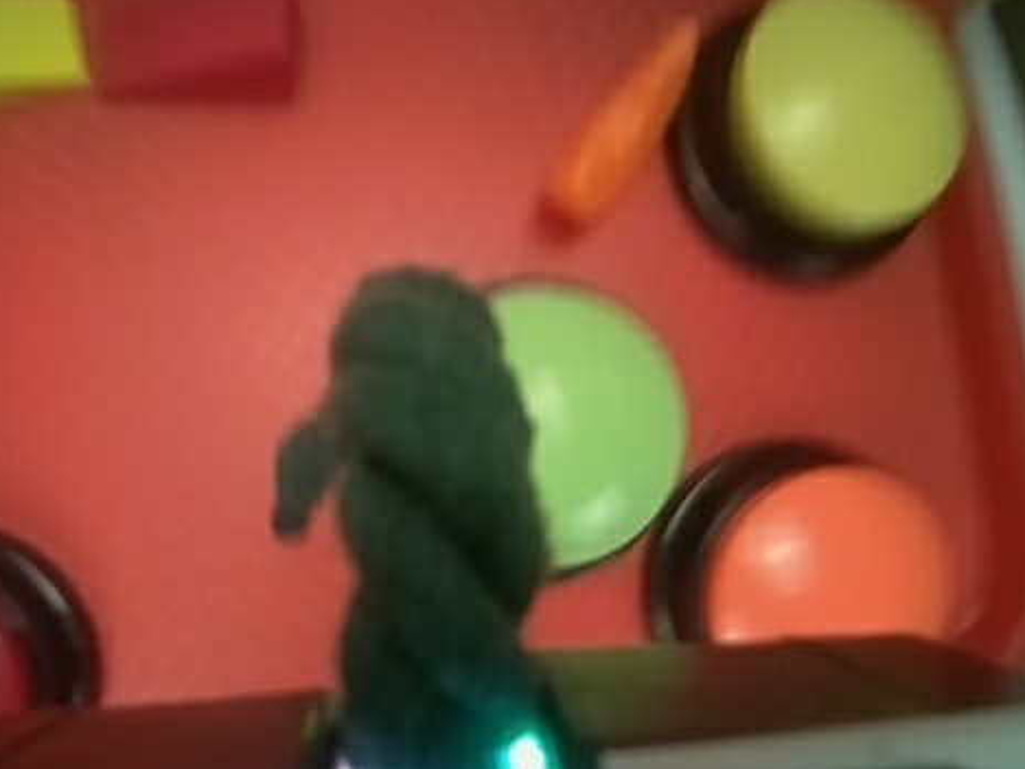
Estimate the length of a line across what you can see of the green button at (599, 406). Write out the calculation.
Actual span ≈ 6.9 cm
Opposite edges: (574, 286), (630, 547)
Span in the image = √((630 - 574)² + (547 - 286)²) = 267 px
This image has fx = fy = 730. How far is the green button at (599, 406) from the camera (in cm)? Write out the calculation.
Distance from the camera = focal length · actual span / span in the image = 730 · 6.9 / 267 = 18.9 cm
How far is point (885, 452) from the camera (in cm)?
22.7
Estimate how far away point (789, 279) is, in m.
0.222
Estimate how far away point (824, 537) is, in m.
0.191
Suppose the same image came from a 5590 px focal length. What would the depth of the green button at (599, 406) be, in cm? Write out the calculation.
Distance from the camera = focal length · actual span / span in the image = 5590 · 6.9 / 267 = 144.5 cm
